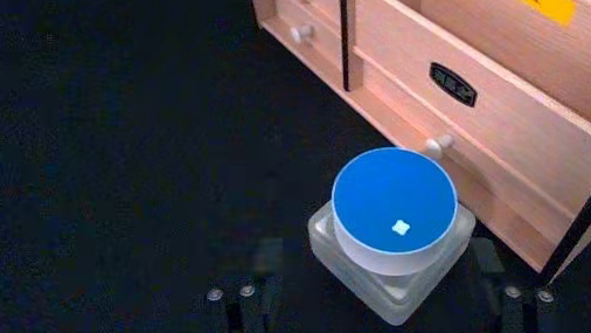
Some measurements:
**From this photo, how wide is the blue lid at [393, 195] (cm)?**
5.2 cm

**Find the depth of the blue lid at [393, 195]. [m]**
0.197 m

